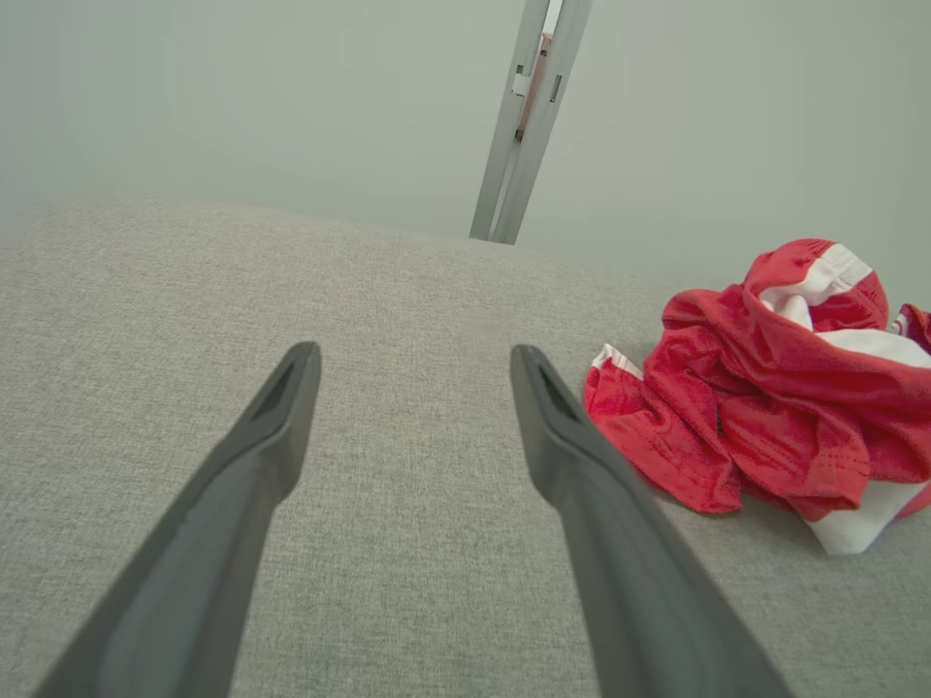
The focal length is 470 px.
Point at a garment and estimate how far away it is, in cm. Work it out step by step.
Pixel: (788, 397)
Edges: (674, 498), (890, 333)
Size in pixels = √((890 − 674)² + (498 − 333)²) = 272 px
Real size ≈ 12.0 cm
Distance from the camera = focal length × real size ÷ size in pixels = 470 × 12.0 ÷ 272 = 20.7 cm
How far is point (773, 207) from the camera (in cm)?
74.7
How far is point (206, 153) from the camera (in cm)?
72.0
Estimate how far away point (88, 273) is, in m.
0.31
